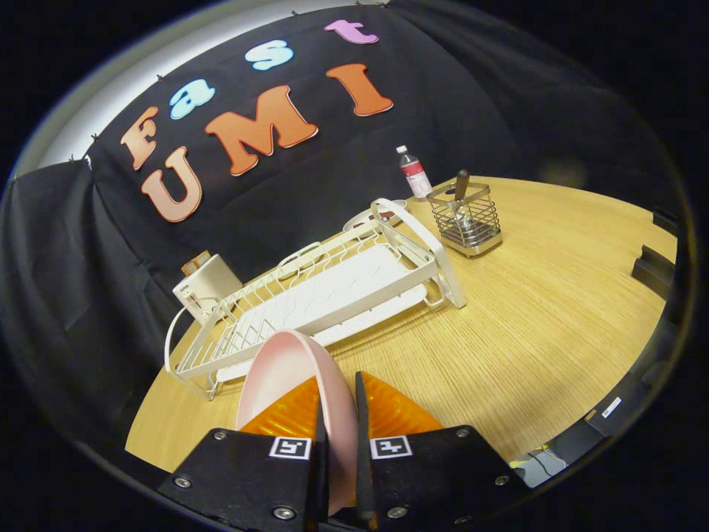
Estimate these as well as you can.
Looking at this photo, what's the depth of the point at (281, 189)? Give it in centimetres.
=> 75.9
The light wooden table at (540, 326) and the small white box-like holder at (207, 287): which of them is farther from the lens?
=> small white box-like holder
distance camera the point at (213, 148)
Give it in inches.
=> 26.0
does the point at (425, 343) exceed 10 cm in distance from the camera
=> yep
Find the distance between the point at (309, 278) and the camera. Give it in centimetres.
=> 54.4
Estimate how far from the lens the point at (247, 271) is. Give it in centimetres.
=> 87.5
